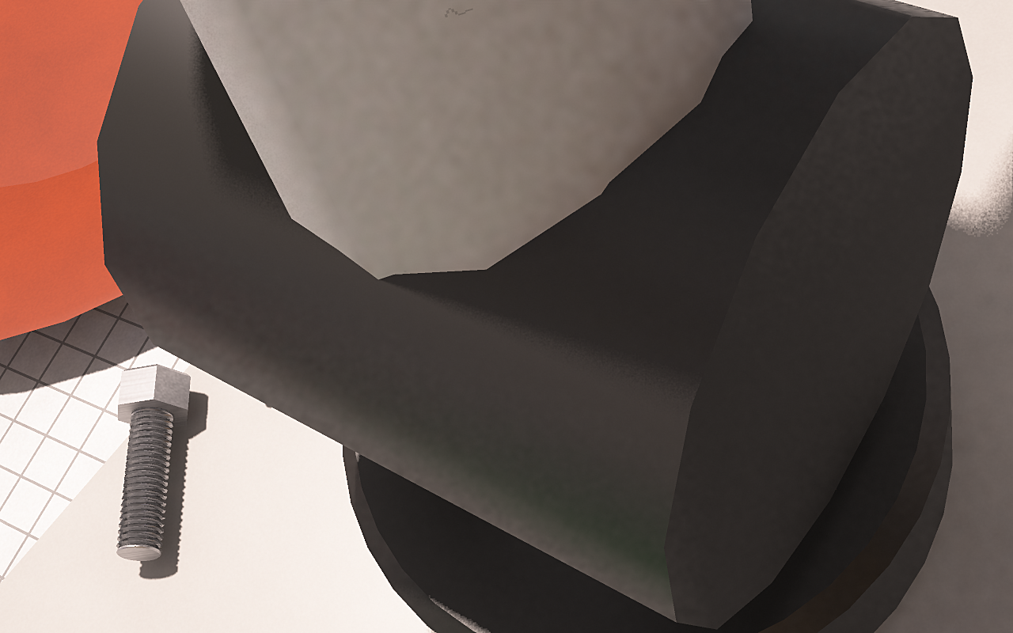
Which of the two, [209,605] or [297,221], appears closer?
[297,221]

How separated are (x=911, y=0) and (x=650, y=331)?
0.658 feet

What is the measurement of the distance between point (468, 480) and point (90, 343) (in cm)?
19.2

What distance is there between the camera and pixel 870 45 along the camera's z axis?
0.538 ft

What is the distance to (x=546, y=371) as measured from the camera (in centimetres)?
16.5

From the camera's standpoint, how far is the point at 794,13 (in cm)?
17.0

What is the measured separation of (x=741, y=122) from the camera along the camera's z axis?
15.9 centimetres

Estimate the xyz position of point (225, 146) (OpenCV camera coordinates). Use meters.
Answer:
(-0.038, -0.023, 0.188)

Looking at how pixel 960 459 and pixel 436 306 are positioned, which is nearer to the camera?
pixel 436 306

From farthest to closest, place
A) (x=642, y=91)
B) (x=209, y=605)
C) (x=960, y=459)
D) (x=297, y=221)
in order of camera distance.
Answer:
(x=209, y=605) → (x=960, y=459) → (x=297, y=221) → (x=642, y=91)

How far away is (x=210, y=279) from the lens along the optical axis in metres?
0.196

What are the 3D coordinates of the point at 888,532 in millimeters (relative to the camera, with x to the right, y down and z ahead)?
(65, 37, 238)

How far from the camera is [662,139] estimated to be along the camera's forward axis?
0.161 meters

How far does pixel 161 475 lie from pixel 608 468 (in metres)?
0.176

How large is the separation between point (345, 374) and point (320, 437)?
0.135 meters

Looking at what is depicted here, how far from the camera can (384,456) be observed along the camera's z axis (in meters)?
0.199

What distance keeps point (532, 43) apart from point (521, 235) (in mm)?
29

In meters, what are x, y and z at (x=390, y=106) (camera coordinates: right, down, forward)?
(-0.012, -0.022, 0.147)

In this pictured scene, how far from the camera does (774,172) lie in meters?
0.155

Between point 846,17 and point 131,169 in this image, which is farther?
point 131,169

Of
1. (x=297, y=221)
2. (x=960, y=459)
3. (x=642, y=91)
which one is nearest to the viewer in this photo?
(x=642, y=91)

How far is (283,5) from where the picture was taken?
5.44 inches

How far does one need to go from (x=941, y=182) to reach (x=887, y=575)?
72mm
